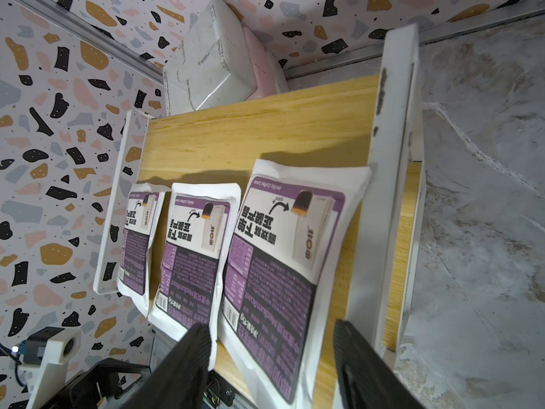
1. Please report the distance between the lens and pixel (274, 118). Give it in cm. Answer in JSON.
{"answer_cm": 16.7}
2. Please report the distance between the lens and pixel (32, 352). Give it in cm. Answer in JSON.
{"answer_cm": 27.7}
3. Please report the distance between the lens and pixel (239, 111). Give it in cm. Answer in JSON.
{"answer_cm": 19.1}
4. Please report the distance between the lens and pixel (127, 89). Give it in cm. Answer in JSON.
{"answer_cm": 68.0}
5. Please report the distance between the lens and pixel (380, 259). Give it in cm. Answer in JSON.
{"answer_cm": 9.4}
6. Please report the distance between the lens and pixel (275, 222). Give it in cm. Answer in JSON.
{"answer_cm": 13.0}
